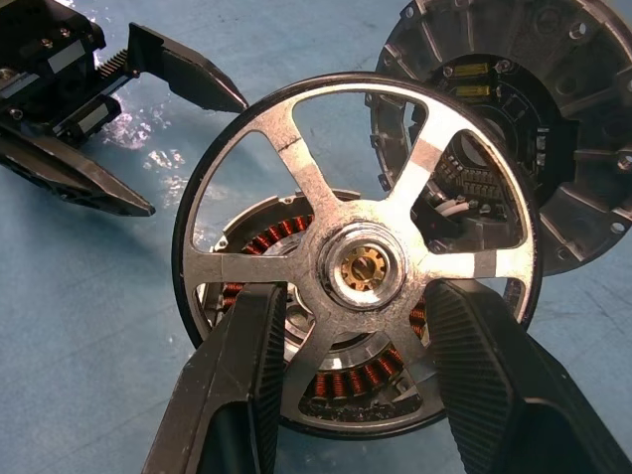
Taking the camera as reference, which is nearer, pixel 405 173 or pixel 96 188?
pixel 405 173

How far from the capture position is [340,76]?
8.6 centimetres

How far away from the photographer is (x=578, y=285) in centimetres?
18.8

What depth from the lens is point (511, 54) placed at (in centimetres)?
10.5

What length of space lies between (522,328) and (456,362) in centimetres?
1.3

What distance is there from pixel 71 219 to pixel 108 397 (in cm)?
9.6

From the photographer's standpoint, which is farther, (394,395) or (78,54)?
(78,54)

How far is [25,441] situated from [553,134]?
0.671 feet

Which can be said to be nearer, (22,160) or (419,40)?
(419,40)

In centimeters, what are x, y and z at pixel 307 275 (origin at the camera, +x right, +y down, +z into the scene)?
(-0.2, 0.9, 8.7)

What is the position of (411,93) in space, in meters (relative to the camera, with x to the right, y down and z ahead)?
(0.021, -0.032, 0.087)

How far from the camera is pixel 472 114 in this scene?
0.088 meters

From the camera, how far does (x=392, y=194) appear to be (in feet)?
0.286

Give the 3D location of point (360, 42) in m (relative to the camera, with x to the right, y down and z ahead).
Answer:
(0.034, -0.150, 0.302)

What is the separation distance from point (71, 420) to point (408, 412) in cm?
13.1

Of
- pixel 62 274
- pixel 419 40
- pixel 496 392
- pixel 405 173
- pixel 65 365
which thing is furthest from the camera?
pixel 62 274

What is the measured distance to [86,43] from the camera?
0.581 feet

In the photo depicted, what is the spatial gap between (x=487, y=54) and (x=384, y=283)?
0.245 feet

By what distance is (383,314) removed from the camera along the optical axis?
8.7cm

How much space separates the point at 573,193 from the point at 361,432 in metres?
0.086

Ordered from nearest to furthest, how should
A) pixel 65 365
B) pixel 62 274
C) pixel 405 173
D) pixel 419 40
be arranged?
pixel 405 173, pixel 419 40, pixel 65 365, pixel 62 274

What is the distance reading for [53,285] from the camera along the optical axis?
0.583 ft

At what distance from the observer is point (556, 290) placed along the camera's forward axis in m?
0.186
